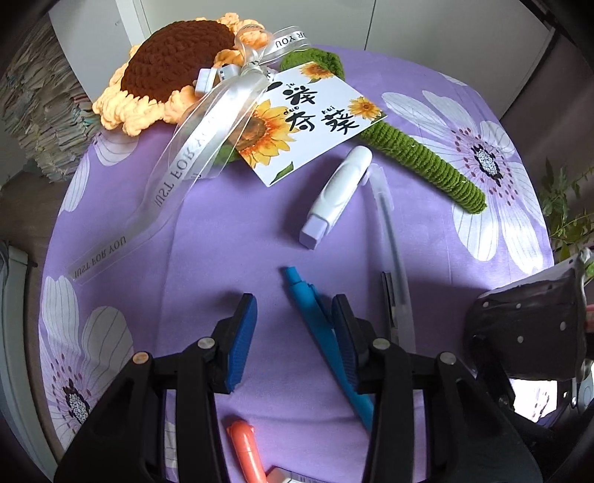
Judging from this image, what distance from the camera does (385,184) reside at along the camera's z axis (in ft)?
0.518

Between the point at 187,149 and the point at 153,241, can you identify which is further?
the point at 153,241

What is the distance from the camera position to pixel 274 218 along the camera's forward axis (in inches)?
5.74

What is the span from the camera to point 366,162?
140mm

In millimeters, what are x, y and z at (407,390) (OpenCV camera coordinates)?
(33, 45, 53)

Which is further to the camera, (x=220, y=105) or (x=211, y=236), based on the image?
(x=211, y=236)

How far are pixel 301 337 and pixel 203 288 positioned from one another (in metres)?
0.066

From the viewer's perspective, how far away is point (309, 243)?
13.2 cm

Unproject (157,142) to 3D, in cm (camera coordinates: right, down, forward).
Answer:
(-13.2, -9.5, 17.0)

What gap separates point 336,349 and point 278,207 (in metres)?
0.095

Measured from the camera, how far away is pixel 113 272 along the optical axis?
0.128m

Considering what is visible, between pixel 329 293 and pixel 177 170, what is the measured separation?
0.377ft

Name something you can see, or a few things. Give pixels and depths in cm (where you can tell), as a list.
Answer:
- clear pen (394,245)
- blue pen (319,334): 12.0 cm
- sunflower card (304,119): 14.1 cm
- crocheted sunflower (175,67): 13.2 cm
- orange highlighter (247,450)
- green stem (423,160): 14.5 cm

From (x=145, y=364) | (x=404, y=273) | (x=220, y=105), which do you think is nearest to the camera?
(x=145, y=364)

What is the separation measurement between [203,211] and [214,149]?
0.044 metres

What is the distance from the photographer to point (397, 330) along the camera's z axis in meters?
0.123

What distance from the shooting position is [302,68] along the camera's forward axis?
0.507 feet

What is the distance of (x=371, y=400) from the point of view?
0.106 metres
